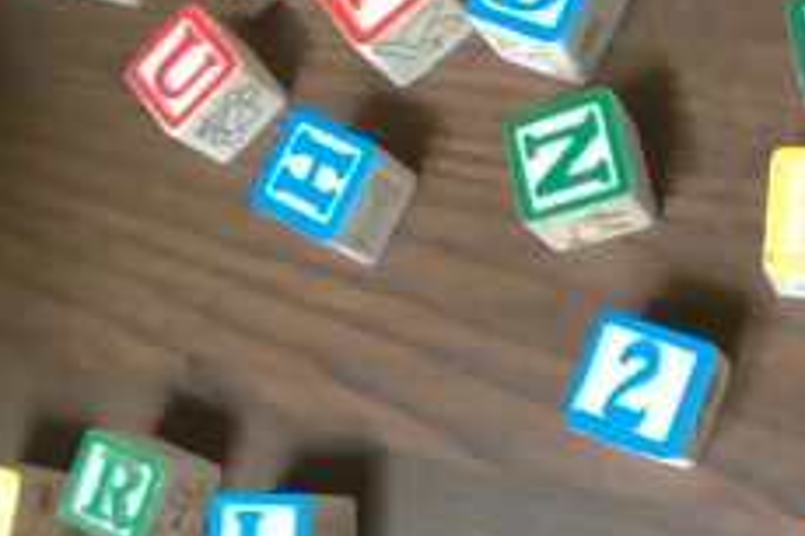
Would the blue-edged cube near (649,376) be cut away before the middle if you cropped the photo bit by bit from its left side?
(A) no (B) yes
(A) no

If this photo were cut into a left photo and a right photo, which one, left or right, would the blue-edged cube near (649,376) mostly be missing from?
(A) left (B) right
(A) left

